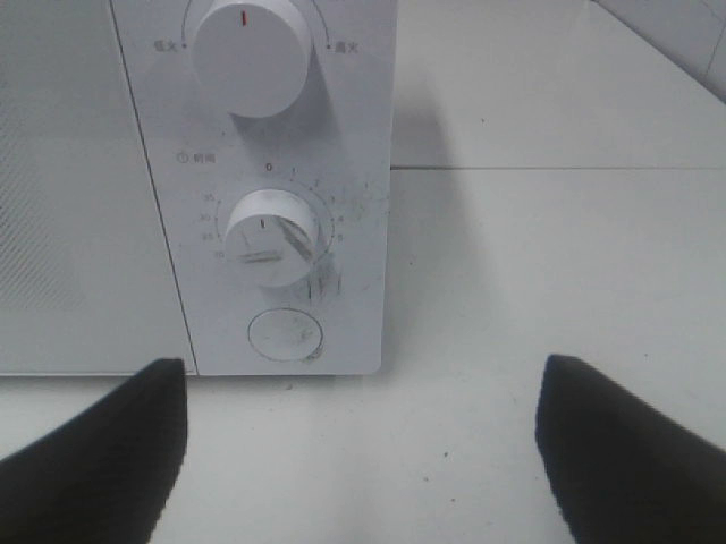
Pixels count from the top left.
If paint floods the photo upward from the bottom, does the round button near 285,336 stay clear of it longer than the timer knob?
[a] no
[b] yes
[a] no
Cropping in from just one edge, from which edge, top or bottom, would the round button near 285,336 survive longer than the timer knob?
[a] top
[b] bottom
[a] top
